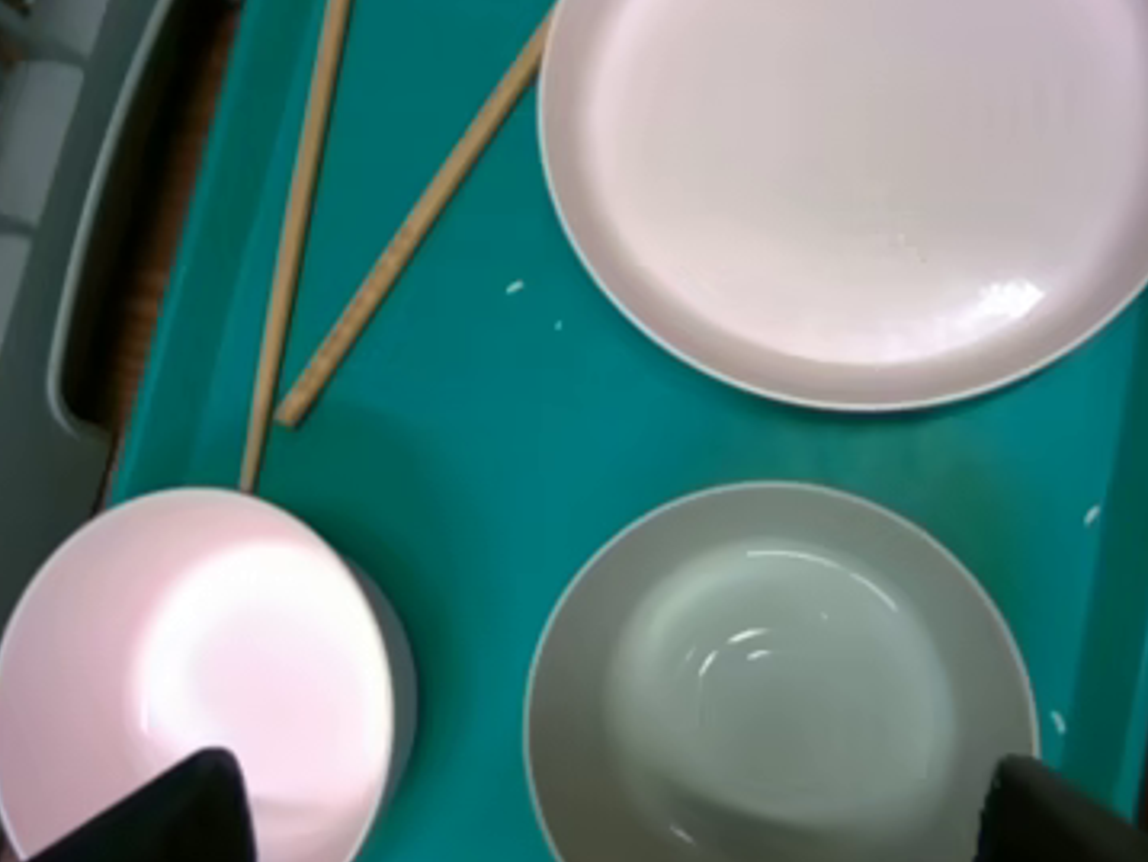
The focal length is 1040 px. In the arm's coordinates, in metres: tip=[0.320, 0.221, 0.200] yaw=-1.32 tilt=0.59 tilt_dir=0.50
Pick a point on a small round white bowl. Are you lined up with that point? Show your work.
Small round white bowl: pixel (203, 636)
Going straight down, the gripper lands at: (730, 651)
Offset right in the image ≈ -0.156 m
Offset up in the image ≈ 0.002 m
Image right, in the arm's axes = (cos(yaw), sin(yaw)) = (cos(-1.32), sin(-1.32)) = (0.248, -0.969)
Image up, in the arm's axes = (-sin(yaw), cos(yaw)) = (0.969, 0.248)
Move = offset right * image right + offset up * image up = -0.156 * (0.248, -0.969) + 0.002 * (0.969, 0.248) = (-0.037, 0.152) m
Target = tip + move = (0.320, 0.221) + (-0.037, 0.152) = (0.283, 0.373) m
Length of the move = sqrt((-0.037)^2 + 0.152^2) = 0.156 m
Lined up (within 0.02 m)? 0.156 >= 0.02, so no
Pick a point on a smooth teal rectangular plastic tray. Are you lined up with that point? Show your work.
Smooth teal rectangular plastic tray: pixel (508, 427)
Going straight down, the gripper lands at: (730, 651)
Offset right in the image ≈ -0.067 m
Offset up in the image ≈ 0.066 m
Image right, in the arm's axes = (cos(yaw), sin(yaw)) = (cos(-1.32), sin(-1.32)) = (0.248, -0.969)
Image up, in the arm's axes = (-sin(yaw), cos(yaw)) = (0.969, 0.248)
Move = offset right * image right + offset up * image up = -0.067 * (0.248, -0.969) + 0.066 * (0.969, 0.248) = (0.047, 0.081) m
Target = tip + move = (0.320, 0.221) + (0.047, 0.081) = (0.367, 0.302) m
Length of the move = sqrt(0.047^2 + 0.081^2) = 0.094 m
Lined up (within 0.02 m)? 0.094 >= 0.02, so no
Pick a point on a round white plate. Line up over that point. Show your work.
Round white plate: pixel (886, 65)
Going straight down, the gripper lands at: (730, 651)
Offset right in the image ≈ 0.047 m
Offset up in the image ≈ 0.169 m
Image right, in the arm's axes = (cos(yaw), sin(yaw)) = (cos(-1.32), sin(-1.32)) = (0.248, -0.969)
Image up, in the arm's axes = (-sin(yaw), cos(yaw)) = (0.969, 0.248)
Move = offset right * image right + offset up * image up = 0.047 * (0.248, -0.969) + 0.169 * (0.969, 0.248) = (0.175, -0.004) m
Target = tip + move = (0.320, 0.221) + (0.175, -0.004) = (0.495, 0.217) m
Length of the move = sqrt(0.175^2 + (-0.004)^2) = 0.175 m
Lined up before moving (within 0.02 m)? 0.175 >= 0.02, so no
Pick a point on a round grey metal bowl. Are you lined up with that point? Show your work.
Round grey metal bowl: pixel (780, 690)
Going straight down, the gripper lands at: (730, 651)
Offset right in the image ≈ 0.014 m
Offset up in the image ≈ -0.010 m
Image right, in the arm's axes = (cos(yaw), sin(yaw)) = (cos(-1.32), sin(-1.32)) = (0.248, -0.969)
Image up, in the arm's axes = (-sin(yaw), cos(yaw)) = (0.969, 0.248)
Move = offset right * image right + offset up * image up = 0.014 * (0.248, -0.969) + (-0.010) * (0.969, 0.248) = (-0.006, -0.016) m
Target = tip + move = (0.320, 0.221) + (-0.006, -0.016) = (0.314, 0.205) m
Length of the move = sqrt((-0.006)^2 + (-0.016)^2) = 0.017 m
Lined up (within 0.02 m)? 0.017 < 0.02, so yes
